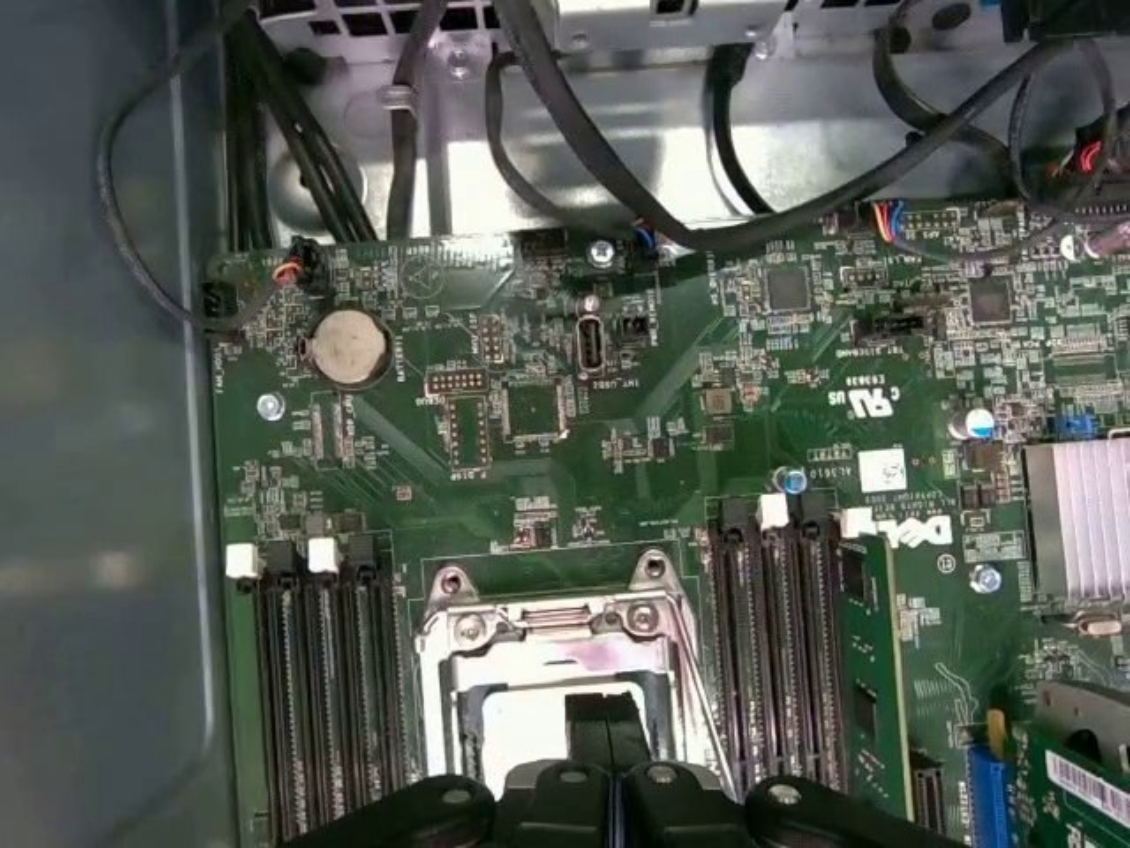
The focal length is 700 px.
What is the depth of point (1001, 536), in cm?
19.6
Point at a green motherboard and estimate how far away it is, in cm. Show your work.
Pixel: (795, 423)
Opposite edges: (223, 529), (1032, 527)
Size in pixels = √((1032 − 223)² + (529 − 527)²) = 809 px
Actual size ≈ 22.6 cm
Depth = focal length × actual size / size in pixels = 700 × 22.6 / 809 = 19.6 cm
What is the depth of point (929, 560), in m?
0.195
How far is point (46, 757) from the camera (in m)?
0.126
